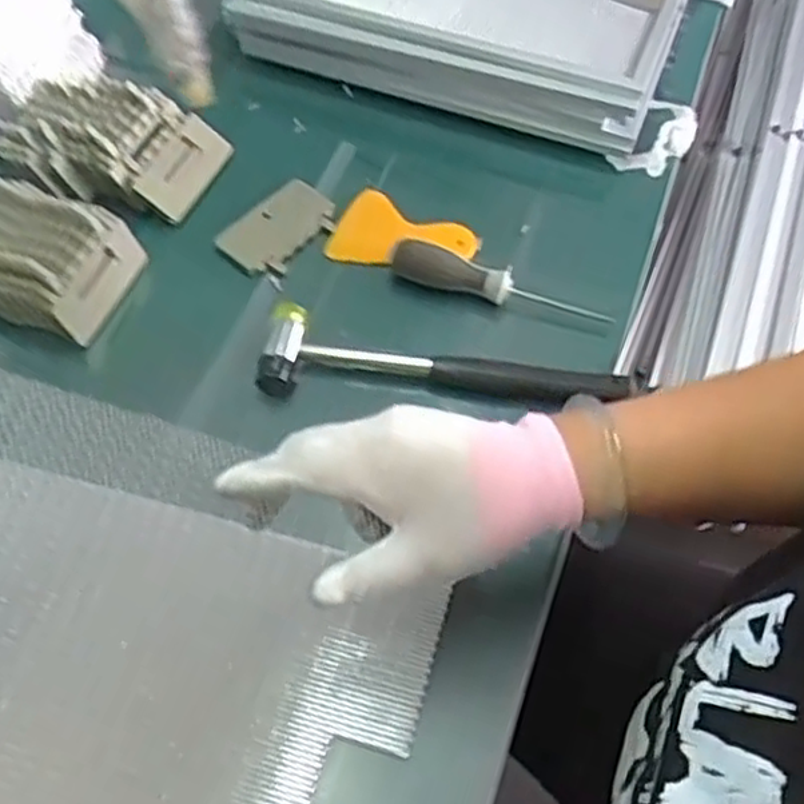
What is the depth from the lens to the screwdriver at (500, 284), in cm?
60.9
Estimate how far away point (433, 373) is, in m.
0.564
